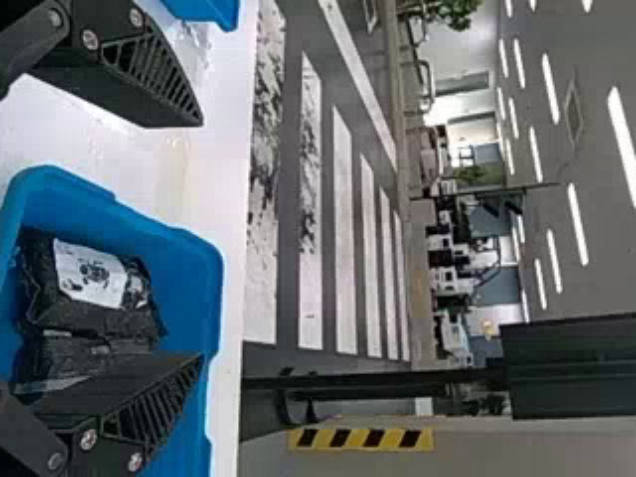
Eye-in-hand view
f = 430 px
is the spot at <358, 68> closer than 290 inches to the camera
yes
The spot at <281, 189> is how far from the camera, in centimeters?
Somewhere near 270.0 centimeters.
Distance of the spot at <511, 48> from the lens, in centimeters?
I'd say 766.8 centimeters.
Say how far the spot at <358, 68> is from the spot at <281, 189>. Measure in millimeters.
Straight line: 3175 millimeters.
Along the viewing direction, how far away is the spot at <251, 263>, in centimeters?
226.4 centimeters or so.
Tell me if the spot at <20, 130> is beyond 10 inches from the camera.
yes
